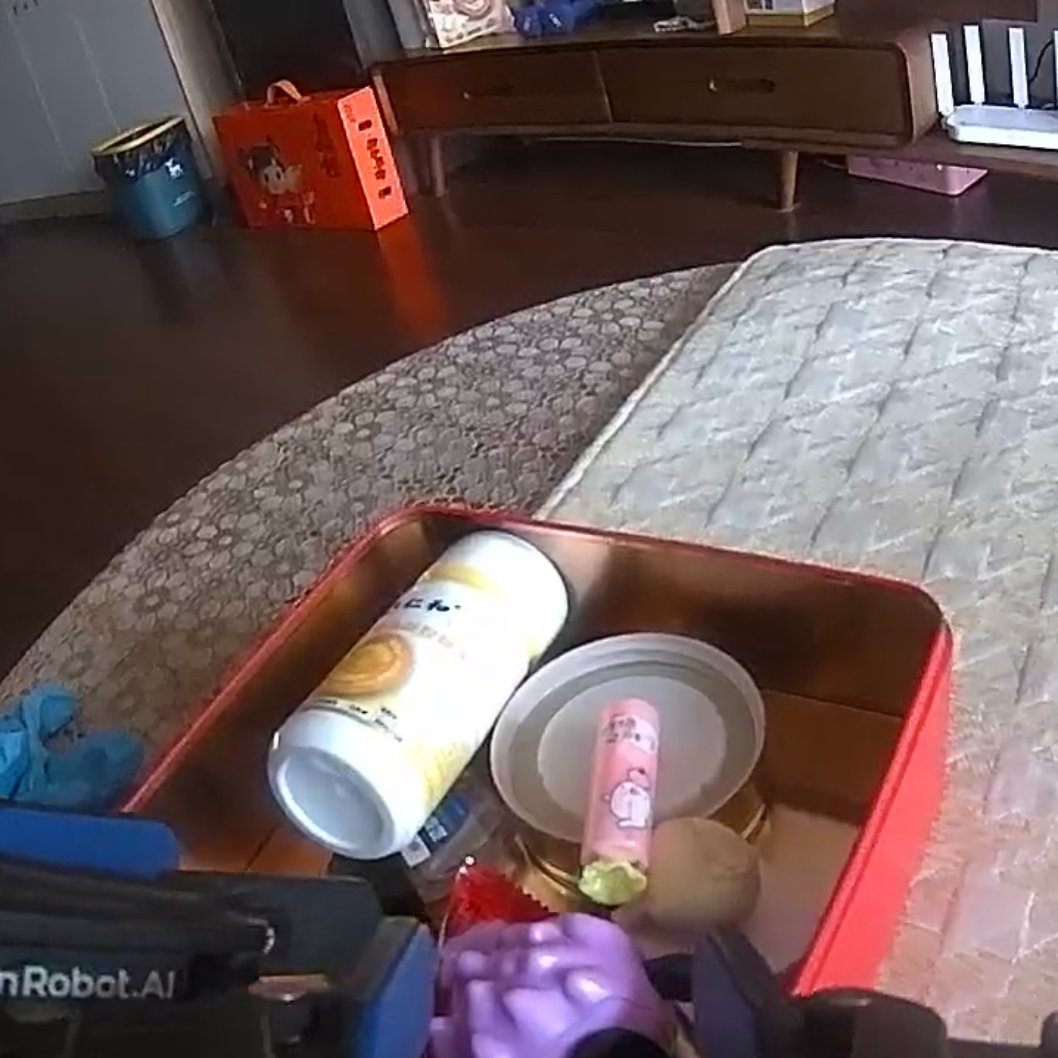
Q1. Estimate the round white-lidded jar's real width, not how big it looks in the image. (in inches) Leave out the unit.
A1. 1.7

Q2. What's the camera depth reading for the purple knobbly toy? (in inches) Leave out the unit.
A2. 8.6

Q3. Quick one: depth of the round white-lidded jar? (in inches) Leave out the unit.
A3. 11.1

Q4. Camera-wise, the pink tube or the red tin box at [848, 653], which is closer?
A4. pink tube

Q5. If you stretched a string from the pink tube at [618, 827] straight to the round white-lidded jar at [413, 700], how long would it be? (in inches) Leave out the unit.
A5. 2.5

